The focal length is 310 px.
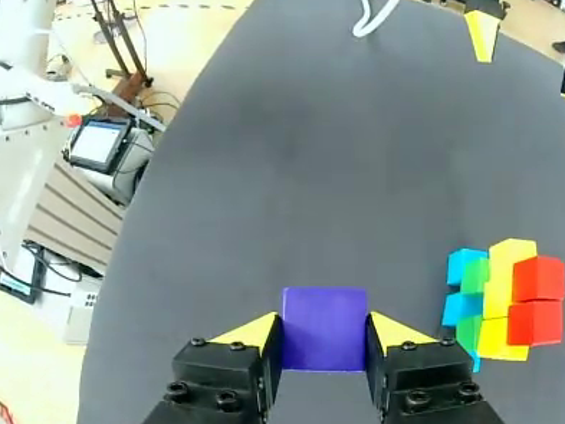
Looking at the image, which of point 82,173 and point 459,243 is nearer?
point 459,243

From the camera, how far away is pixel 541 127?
1.063ft

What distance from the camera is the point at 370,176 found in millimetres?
302

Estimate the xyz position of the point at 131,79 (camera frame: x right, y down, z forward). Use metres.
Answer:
(-0.783, -0.643, 1.291)

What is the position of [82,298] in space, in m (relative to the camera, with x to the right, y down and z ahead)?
(-0.467, 0.194, 0.569)

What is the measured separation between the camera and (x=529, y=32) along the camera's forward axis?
65.77 inches

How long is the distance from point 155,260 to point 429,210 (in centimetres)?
27.8

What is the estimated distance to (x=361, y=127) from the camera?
1.066 ft

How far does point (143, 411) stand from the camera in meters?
0.225

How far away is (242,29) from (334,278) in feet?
1.242

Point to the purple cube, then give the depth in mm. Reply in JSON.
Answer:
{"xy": [324, 328], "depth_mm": 93}

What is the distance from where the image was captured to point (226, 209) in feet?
0.971

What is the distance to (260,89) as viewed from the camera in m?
0.351

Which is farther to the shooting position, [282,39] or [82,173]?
[82,173]

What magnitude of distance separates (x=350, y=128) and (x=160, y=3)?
89.92 inches

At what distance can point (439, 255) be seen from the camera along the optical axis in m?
0.267

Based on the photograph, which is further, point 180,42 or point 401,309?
point 180,42

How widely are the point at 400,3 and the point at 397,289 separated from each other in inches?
19.55
